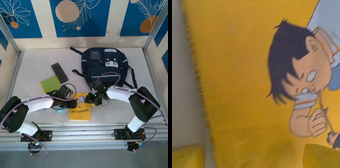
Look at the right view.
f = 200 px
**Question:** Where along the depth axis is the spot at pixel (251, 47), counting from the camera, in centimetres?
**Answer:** 8.7 cm

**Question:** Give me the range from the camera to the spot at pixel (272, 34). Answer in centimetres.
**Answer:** 9.1 cm

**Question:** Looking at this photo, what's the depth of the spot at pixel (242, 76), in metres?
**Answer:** 0.088 m

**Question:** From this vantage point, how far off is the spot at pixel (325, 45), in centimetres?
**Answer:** 10.5 cm

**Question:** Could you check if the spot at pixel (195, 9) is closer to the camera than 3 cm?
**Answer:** No

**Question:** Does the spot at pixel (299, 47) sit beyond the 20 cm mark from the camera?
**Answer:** No

